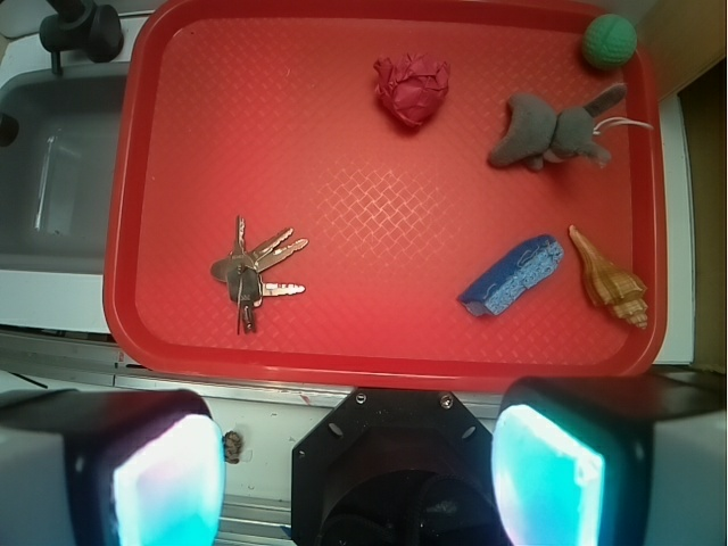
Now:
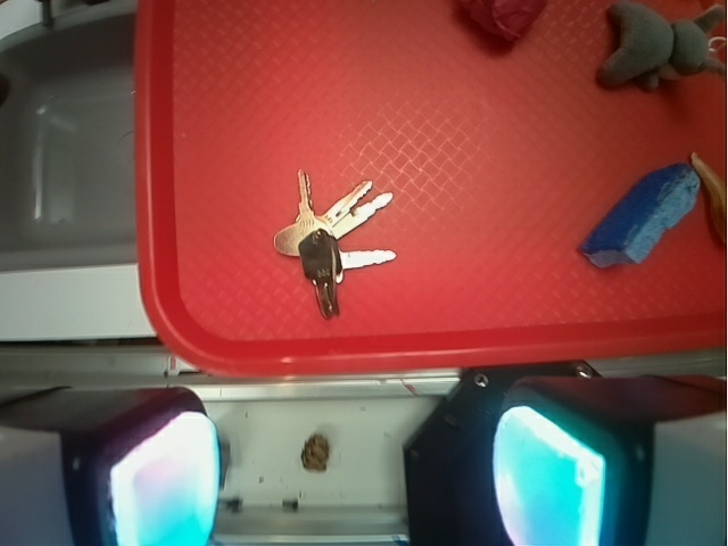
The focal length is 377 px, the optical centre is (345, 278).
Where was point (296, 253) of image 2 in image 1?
[225, 279]
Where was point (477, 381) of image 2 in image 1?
[358, 399]
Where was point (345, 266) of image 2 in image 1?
[263, 294]
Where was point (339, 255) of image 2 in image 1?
[258, 285]
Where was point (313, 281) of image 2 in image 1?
[237, 303]
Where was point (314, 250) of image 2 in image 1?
[238, 279]
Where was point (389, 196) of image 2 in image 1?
[305, 241]
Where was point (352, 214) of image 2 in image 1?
[273, 253]
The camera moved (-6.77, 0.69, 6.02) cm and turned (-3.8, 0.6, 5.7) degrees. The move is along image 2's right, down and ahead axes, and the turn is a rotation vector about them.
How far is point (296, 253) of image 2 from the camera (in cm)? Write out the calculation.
Same point in image 1: (225, 279)
Lens distortion: small
Corrected for the turn = (225, 279) rotated by (3.8, -0.6, -5.7) degrees = (220, 266)
Shift in x = 220 - 296 = -76 px
Pixels from centre = 220 - 345 = -125 px
Depth = (focal length × move right - pixels from centre × move ahead) / shift = (377 × (-6.77) - (-125) × 6.02) / (-76) = (-2552.29 - (-752.5)) / (-76) = -1799.79 / (-76) = 23.7 cm
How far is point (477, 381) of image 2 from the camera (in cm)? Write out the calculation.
Same point in image 1: (358, 399)
Lens distortion: small
Corrected for the turn = (358, 399) rotated by (3.8, -0.6, -5.7) degrees = (364, 370)
Shift in x = 364 - 477 = -113 px
Pixels from centre = 364 - 345 = 19 px
Depth = (focal length × move right - pixels from centre × move ahead) / shift = (377 × (-6.77) - 19 × 6.02) / (-113) = (-2552.29 - 114.38) / (-113) = -2666.67 / (-113) = 23.6 cm
